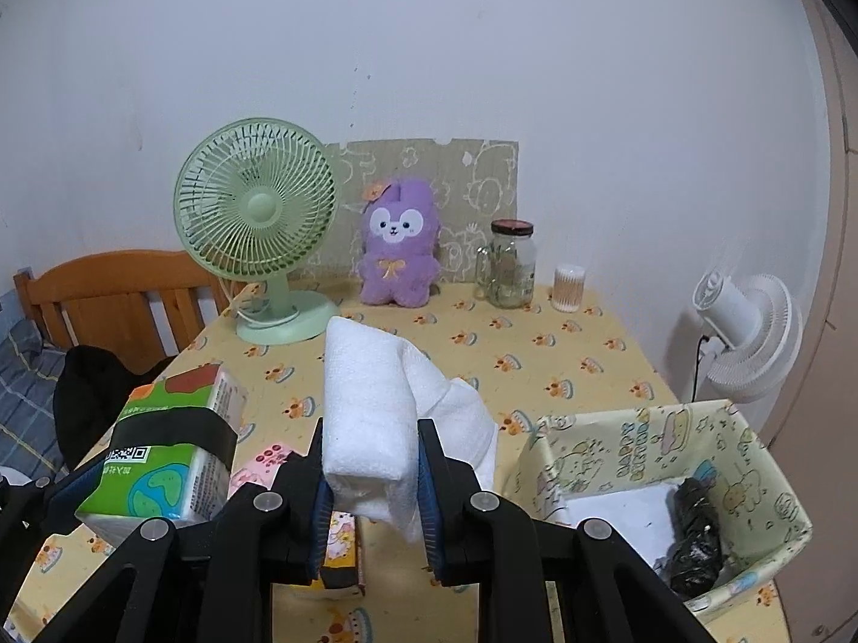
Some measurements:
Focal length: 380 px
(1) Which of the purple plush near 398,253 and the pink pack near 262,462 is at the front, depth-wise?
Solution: the pink pack
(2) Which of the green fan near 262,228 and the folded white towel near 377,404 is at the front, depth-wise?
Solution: the folded white towel
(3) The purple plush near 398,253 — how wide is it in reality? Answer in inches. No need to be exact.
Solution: 5 in
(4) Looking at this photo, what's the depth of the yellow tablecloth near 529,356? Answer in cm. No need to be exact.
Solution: 48 cm
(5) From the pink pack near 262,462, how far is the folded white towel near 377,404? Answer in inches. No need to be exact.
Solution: 11 in
